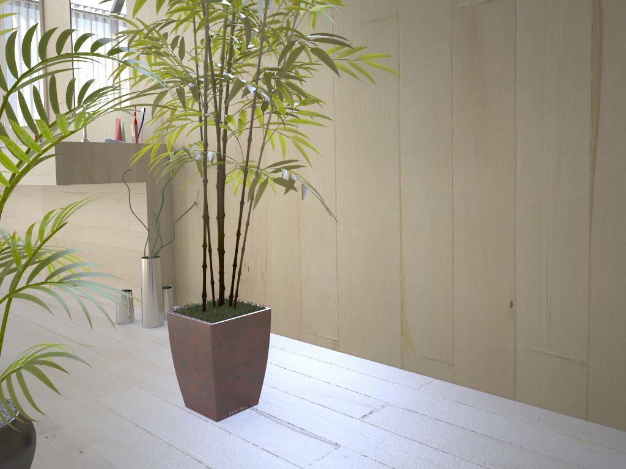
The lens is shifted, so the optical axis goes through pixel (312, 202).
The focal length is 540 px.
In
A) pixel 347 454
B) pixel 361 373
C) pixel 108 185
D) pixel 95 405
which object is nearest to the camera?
pixel 347 454

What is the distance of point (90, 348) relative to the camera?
1990mm

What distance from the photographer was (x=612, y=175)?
129 centimetres

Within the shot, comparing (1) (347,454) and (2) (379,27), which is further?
(2) (379,27)

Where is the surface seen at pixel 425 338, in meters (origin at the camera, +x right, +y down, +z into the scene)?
(0.34, 0.42, 1.66)

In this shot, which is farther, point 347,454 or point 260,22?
point 260,22

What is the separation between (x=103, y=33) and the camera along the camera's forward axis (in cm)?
294

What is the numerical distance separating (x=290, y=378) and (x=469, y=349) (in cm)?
55

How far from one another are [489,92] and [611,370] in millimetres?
767

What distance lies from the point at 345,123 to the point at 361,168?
0.55ft

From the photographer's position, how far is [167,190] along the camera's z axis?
2.55 m

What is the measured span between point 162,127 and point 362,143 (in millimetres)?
664

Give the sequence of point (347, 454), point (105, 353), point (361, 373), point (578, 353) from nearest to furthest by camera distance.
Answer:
point (347, 454) → point (578, 353) → point (361, 373) → point (105, 353)

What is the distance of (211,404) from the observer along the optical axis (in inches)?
54.2

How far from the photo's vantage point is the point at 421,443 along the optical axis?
126 cm

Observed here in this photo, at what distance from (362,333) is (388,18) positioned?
1.03 m

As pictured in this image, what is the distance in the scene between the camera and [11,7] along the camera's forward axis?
374 centimetres

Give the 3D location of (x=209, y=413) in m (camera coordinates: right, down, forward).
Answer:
(-0.27, 0.55, 1.40)

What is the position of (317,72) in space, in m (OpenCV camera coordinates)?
(0.02, -0.46, 1.90)

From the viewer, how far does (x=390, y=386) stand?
1591mm

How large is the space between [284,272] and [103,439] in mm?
914

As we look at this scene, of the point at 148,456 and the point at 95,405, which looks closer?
the point at 148,456

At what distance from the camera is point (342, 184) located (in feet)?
6.07
